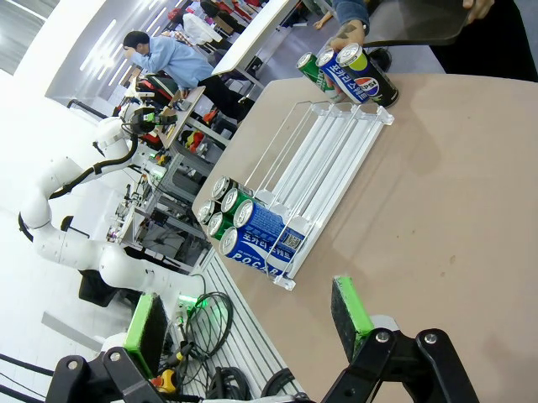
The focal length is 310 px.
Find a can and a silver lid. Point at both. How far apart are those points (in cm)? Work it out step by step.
Can: at (354, 60), depth ~ 48.6 cm
Silver lid: at (244, 213), depth ~ 51.2 cm
Gap in the image plane ~ 33.1 cm
Depth gap = 51.2 - 48.6 = 2.6 cm
Straight-line distance = sqrt(gap in the image plane**2 + depth gap**2) = sqrt(33.1**2 + 2.6**2) = 33.2 cm
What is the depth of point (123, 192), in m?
3.287
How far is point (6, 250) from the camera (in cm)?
213.2
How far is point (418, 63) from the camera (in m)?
1.823
